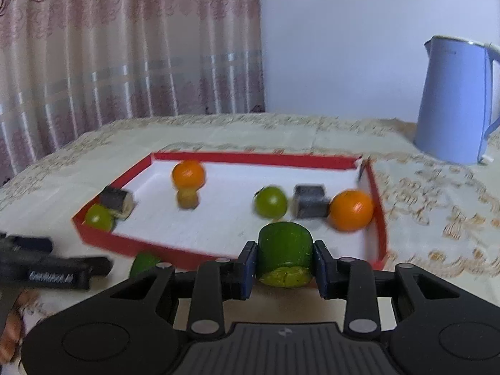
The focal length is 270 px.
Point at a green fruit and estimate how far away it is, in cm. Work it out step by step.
Position in the image: (271, 204)
Edges: (254, 202), (287, 202)
Apparent size = 287 - 254 = 33 px
Physical size ≈ 3.6 cm
Distance = focal length * physical size / apparent size = 270 * 3.6 / 33 = 29.5 cm
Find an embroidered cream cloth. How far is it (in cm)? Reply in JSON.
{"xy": [493, 228], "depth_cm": 25.3}
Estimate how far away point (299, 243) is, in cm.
12.7
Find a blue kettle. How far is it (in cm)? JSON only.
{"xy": [455, 126], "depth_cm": 40.6}
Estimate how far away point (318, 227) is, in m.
0.279
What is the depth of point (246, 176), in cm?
37.2
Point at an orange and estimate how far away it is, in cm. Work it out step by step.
Position in the image: (351, 209)
Edges: (329, 210), (373, 210)
Apparent size = 373 - 329 = 44 px
Physical size ≈ 4.4 cm
Distance = focal length * physical size / apparent size = 270 * 4.4 / 44 = 27.0 cm
